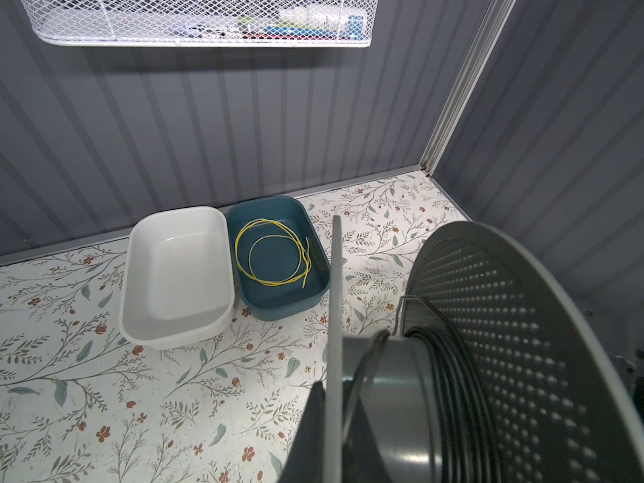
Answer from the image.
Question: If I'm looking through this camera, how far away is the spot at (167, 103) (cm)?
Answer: roughly 47.2 centimetres

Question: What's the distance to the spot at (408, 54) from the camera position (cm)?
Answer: roughly 58.7 centimetres

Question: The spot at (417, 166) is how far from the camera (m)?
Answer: roughly 0.855 metres

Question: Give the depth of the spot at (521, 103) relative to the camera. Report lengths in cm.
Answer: roughly 59.1 centimetres

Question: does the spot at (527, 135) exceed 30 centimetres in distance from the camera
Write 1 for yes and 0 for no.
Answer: 1

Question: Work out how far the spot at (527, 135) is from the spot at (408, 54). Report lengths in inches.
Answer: roughly 12.5 inches

